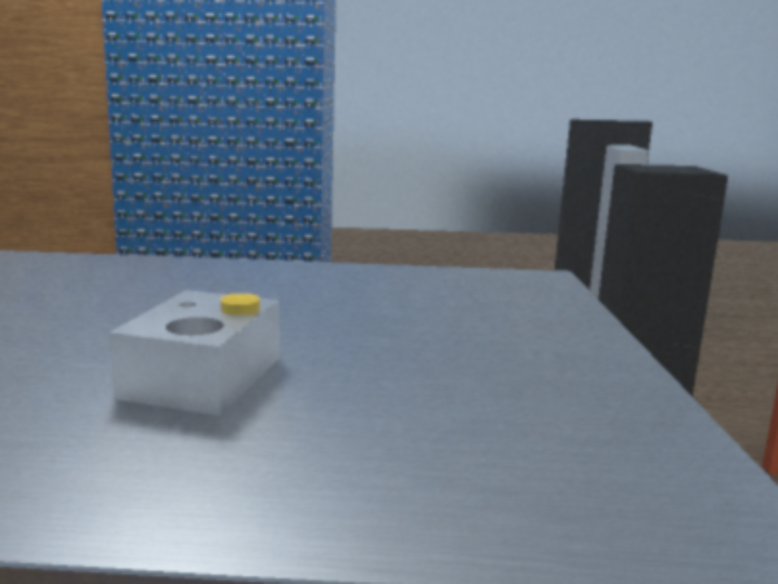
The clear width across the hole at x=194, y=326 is 50 millimetres.
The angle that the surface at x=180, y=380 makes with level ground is 90°.
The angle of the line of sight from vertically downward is 74°.
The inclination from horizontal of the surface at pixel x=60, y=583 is 90°.
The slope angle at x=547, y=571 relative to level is 0°.
